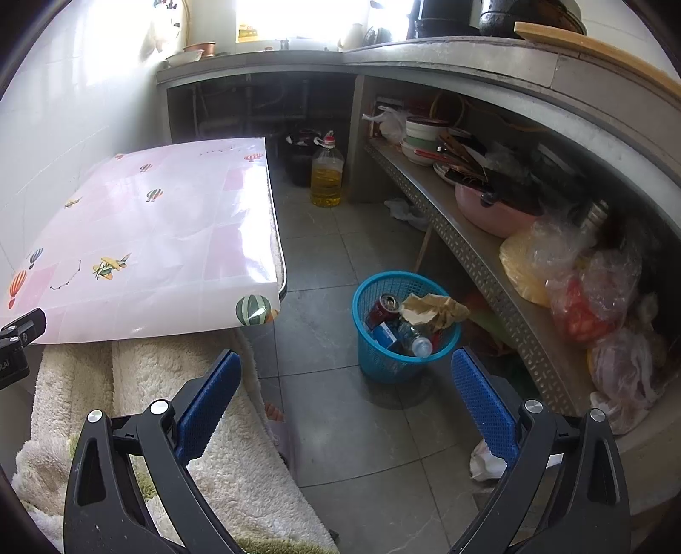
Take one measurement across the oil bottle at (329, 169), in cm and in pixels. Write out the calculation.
True size ≈ 14.8 cm
Edge pixels: (311, 168), (343, 170)
Size in pixels = √((343 - 311)² + (170 - 168)²) = 32 px
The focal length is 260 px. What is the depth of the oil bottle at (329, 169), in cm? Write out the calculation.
Distance = focal length × true size / size in pixels = 260 × 14.8 / 32 = 120.2 cm
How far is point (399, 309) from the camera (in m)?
0.572
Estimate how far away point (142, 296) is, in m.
0.186
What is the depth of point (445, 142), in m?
0.542
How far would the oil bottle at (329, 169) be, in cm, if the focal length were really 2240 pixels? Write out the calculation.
Distance = focal length × true size / size in pixels = 2240 × 14.8 / 32 = 1036.0 cm
